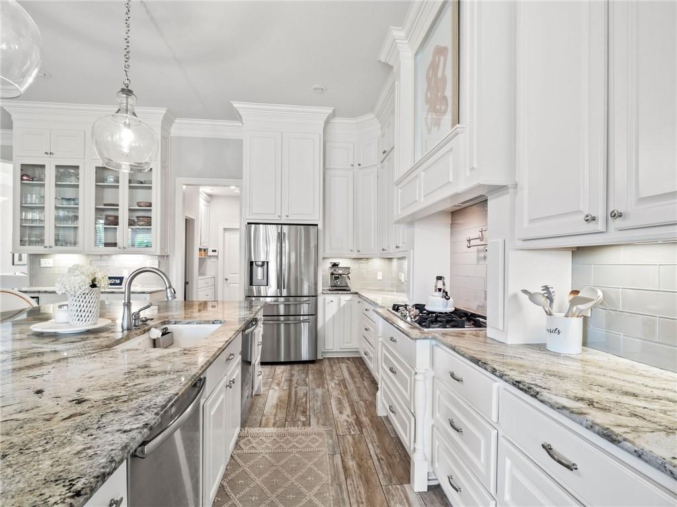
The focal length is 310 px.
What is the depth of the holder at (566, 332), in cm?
152.5
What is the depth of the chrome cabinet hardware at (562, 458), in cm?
94.2
